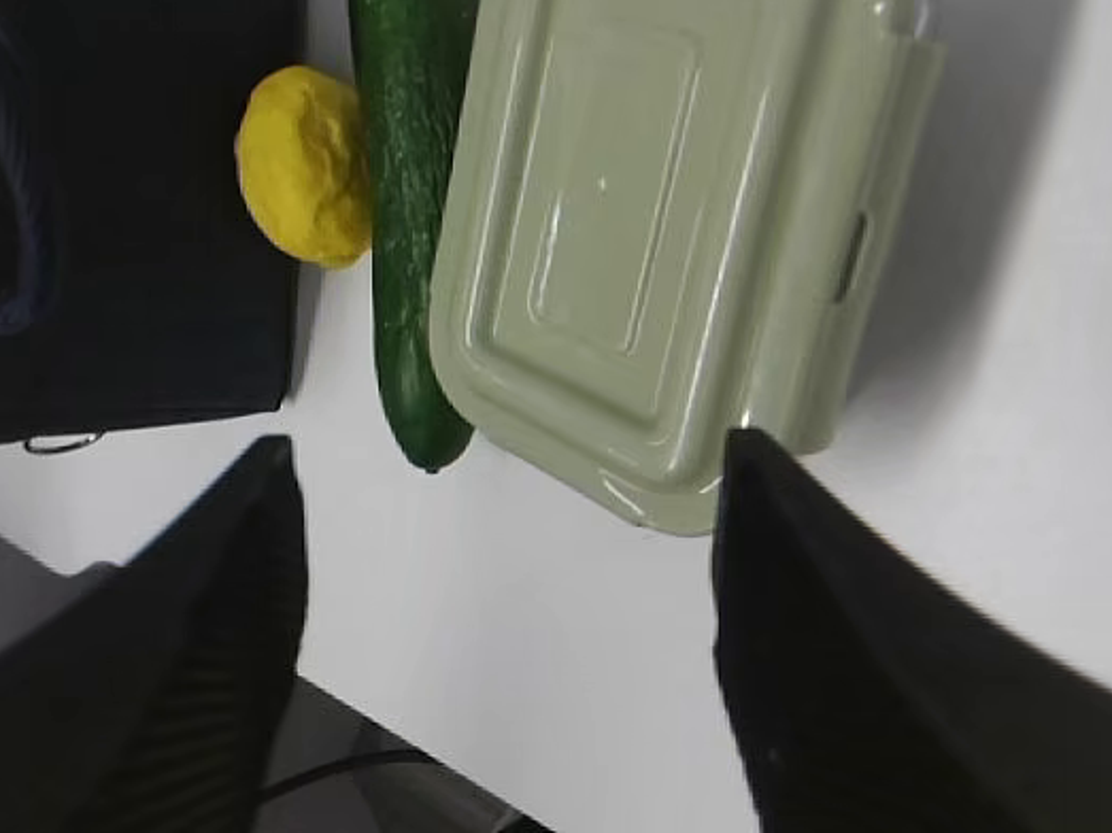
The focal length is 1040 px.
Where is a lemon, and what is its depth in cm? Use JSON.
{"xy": [300, 141], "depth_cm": 32.5}
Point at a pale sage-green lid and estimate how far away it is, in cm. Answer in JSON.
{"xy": [702, 79], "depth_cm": 20.5}
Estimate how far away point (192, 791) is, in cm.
8.2
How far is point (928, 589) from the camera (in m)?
0.09
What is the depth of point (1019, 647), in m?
0.08
